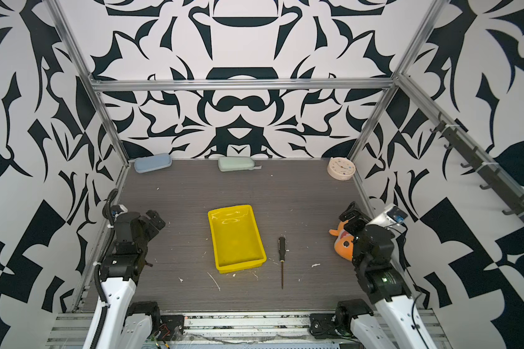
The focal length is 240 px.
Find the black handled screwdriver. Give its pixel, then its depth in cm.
(281, 243), 92.3 cm
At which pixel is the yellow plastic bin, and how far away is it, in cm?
(237, 244), 93.0 cm
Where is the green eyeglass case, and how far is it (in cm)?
(225, 164), 117.1 cm
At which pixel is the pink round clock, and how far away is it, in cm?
(340, 168), 116.5 cm
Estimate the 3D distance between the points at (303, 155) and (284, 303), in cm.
75.2
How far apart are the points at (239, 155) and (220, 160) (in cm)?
13.3
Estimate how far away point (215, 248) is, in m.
0.849
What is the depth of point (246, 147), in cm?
122.3
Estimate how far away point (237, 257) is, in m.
0.900
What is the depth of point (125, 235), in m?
0.571
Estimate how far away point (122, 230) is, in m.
0.568
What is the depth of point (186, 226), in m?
1.014
